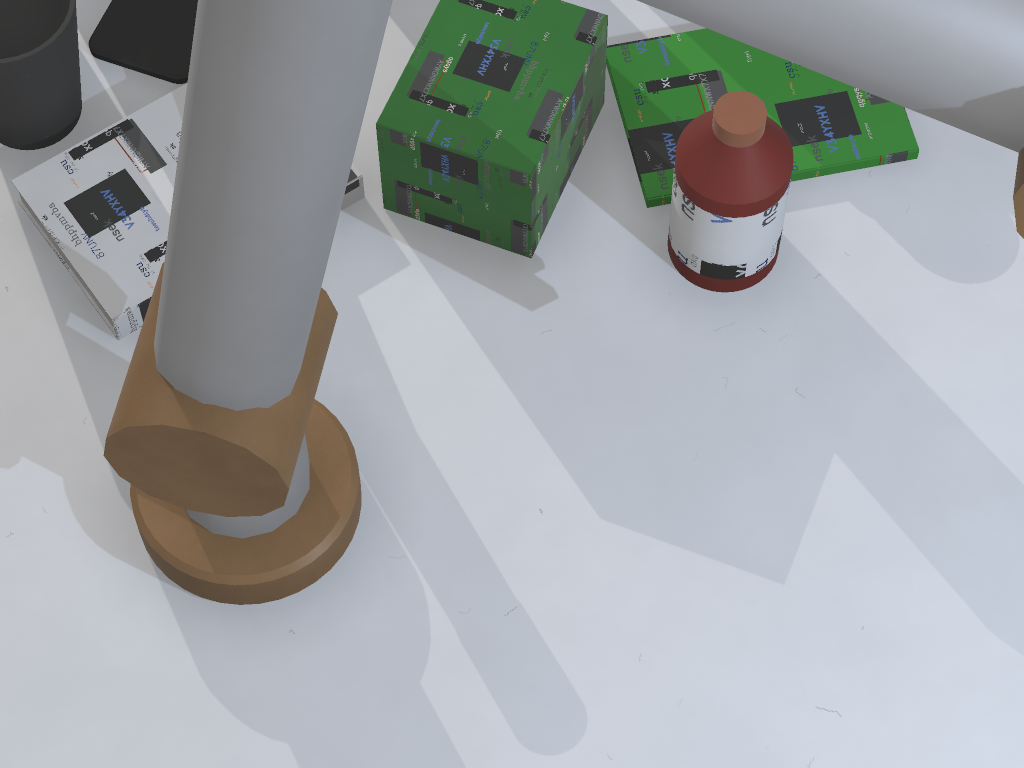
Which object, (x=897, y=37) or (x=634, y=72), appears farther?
(x=634, y=72)

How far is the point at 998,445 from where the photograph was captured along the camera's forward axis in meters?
1.443

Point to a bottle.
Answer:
[729, 195]

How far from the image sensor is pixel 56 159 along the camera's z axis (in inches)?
59.68

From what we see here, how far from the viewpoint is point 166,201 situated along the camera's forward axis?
1500 millimetres

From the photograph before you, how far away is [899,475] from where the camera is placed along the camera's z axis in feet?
4.705

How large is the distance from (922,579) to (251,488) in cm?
39.3

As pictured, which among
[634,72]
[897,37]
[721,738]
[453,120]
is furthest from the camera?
[634,72]

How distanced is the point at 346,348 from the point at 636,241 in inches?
7.52

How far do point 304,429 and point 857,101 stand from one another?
466mm

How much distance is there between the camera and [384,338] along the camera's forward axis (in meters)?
1.481

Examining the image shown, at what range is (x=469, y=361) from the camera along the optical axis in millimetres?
1473

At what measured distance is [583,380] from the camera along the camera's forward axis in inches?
57.71

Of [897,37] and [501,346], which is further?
[501,346]

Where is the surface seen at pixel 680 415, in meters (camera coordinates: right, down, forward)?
(0.099, 0.019, 1.454)

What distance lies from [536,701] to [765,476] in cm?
19.3

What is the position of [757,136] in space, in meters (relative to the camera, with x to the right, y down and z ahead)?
(0.138, -0.140, 1.389)

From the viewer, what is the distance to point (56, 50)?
146.5cm
